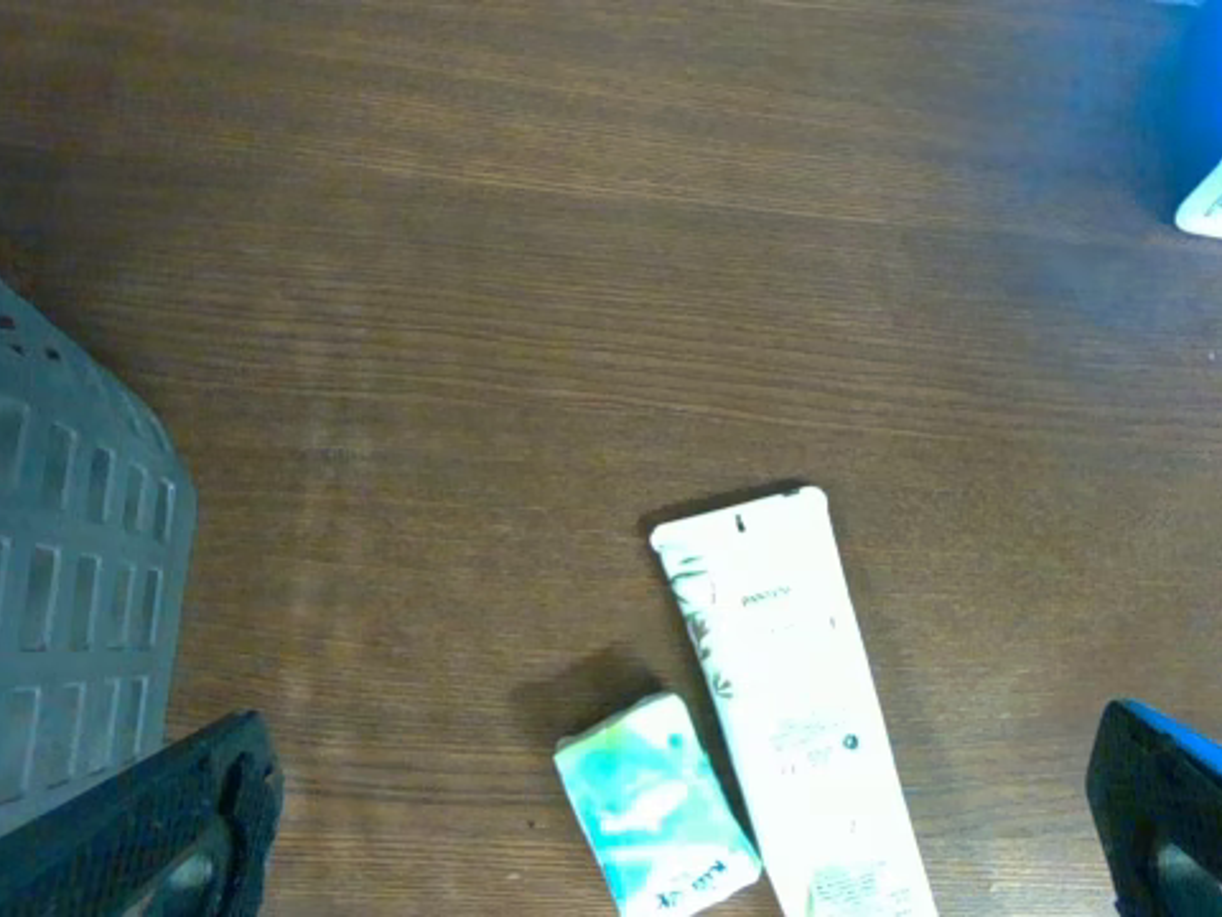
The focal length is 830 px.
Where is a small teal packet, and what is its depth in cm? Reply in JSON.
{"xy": [663, 829], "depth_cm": 30.2}
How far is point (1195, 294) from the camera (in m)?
0.408
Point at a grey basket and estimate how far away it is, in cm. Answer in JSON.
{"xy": [34, 495], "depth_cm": 21.4}
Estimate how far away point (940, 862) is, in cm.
33.6
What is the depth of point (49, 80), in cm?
37.4
